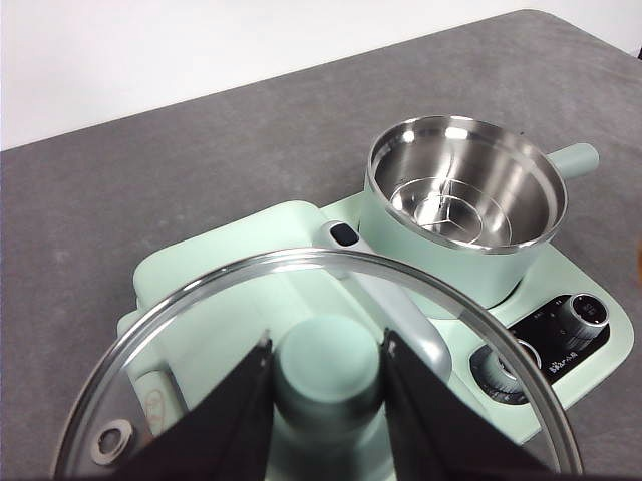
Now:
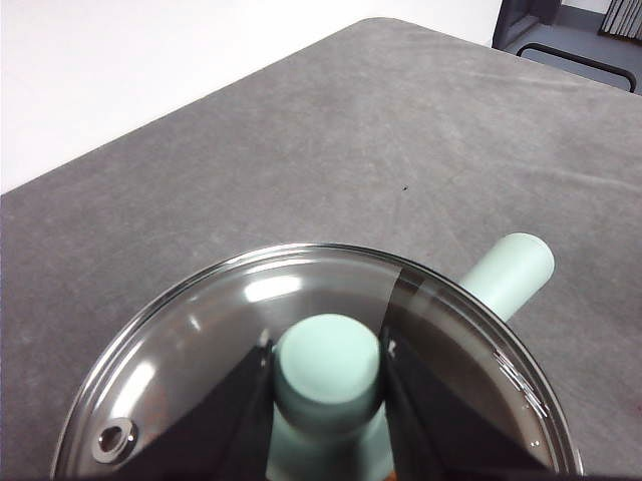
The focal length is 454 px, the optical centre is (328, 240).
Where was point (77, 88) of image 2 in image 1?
[321, 22]
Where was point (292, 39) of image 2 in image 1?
[462, 15]
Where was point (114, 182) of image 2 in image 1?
[328, 88]
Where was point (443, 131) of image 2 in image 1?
[562, 103]
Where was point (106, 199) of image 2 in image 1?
[323, 97]
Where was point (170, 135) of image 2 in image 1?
[364, 66]
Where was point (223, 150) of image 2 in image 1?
[398, 83]
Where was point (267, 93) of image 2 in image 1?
[435, 51]
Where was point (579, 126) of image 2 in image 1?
out of view
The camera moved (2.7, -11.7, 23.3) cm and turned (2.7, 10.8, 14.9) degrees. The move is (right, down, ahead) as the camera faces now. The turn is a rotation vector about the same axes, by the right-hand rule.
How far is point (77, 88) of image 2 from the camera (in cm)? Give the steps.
Same point in image 1: (321, 22)
Lens distortion: small
Corrected for the turn = (321, 22) rotated by (-2.7, -10.8, -14.9) degrees = (182, 61)
Parallax in x = 182 − 77 = 105 px
Pixels from centre = 182 − 328 = -146 px
Depth = (focal length × move right − pixels from centre × move ahead) ÷ parallax = (454 × 2.7 − (-146) × 23.3) ÷ 105 = (1225.8 − (-3401.8)) ÷ 105 = 4627.6 ÷ 105 = 44.1 cm
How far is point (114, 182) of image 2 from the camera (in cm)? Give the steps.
Same point in image 1: (328, 88)
Lens distortion: small
Corrected for the turn = (328, 88) rotated by (-2.7, -10.8, -14.9) degrees = (206, 124)
Parallax in x = 206 − 114 = 92 px
Pixels from centre = 206 − 328 = -122 px
Depth = (focal length × move right − pixels from centre × move ahead) ÷ parallax = (454 × 2.7 − (-122) × 23.3) ÷ 92 = (1225.8 − (-2842.6)) ÷ 92 = 4068.4 ÷ 92 = 44.2 cm
